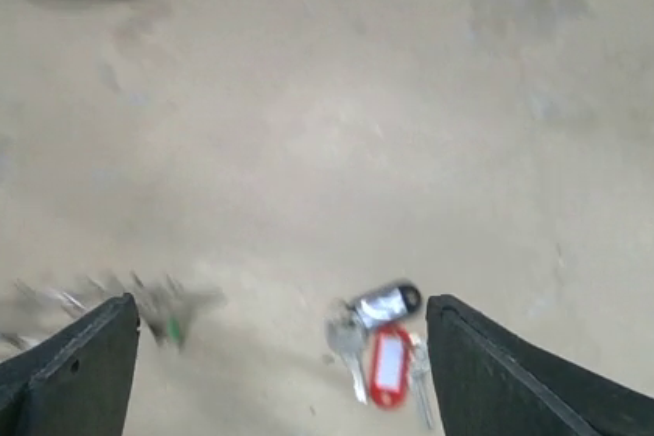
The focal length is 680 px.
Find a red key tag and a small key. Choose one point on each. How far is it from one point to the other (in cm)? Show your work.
Red key tag: pixel (391, 355), depth ≈ 41.1 cm
Small key: pixel (344, 335), depth ≈ 42.6 cm
Gap across the image ≈ 2.9 cm
Depth gap = 42.6 - 41.1 = 1.5 cm
Total distance = sqrt(gap across the image^2 + depth gap^2) = sqrt(2.9^2 + 1.5^2) = 3.3 cm
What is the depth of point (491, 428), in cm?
10.3
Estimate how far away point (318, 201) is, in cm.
46.7
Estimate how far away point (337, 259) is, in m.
0.45
